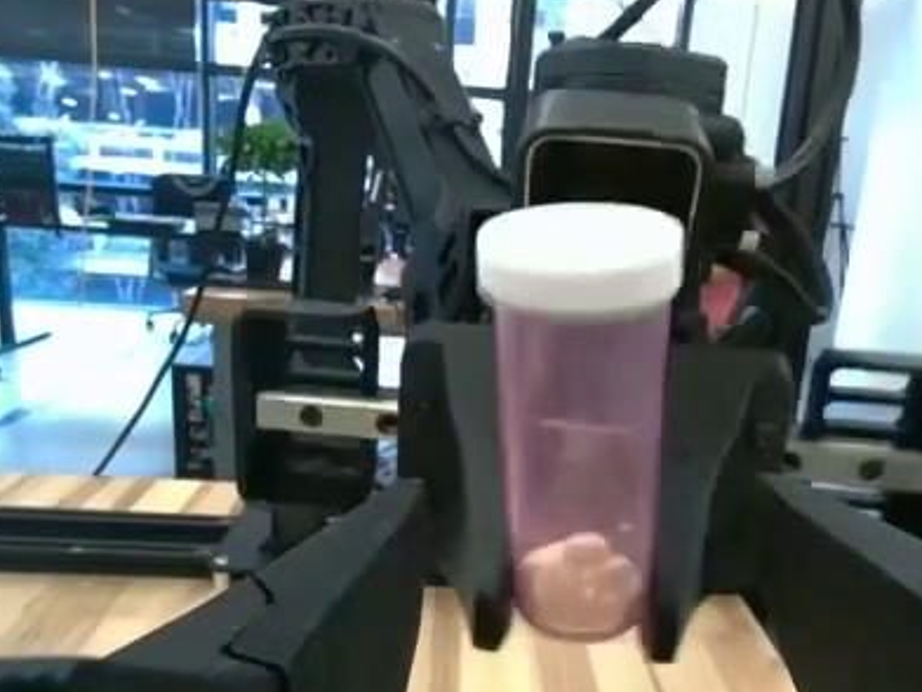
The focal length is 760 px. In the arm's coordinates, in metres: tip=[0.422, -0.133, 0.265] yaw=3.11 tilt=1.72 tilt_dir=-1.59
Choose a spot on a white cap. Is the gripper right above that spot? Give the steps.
White cap: at (582, 262)
Spot straight below the gripper: (588, 512)
Offset right in the picture ≈ -0.006 m
Offset up in the picture ≈ -0.010 m (measured parallel to the ground, though from here the point appears above the landing spot)
Picture right, in the arm's axes = (cos(yaw), sin(yaw)) = (cos(3.11), sin(3.11)) = (-1.000, 0.032)
Picture up, in the arm's axes = (-sin(yaw), cos(yaw)) = (-0.032, -1.000)
Move = offset right × picture right + offset up × picture up = -0.006 × (-1.000, 0.032) + (-0.010) × (-0.032, -1.000) = (0.006, 0.010) m
Goal = tip + move = (0.422, -0.133) + (0.006, 0.010) = (0.428, -0.123) m
Distance to move = √(0.006² + 0.010²) = 0.012 m
Lined up (within 0.02 m)? 0.012 < 0.02, so yes
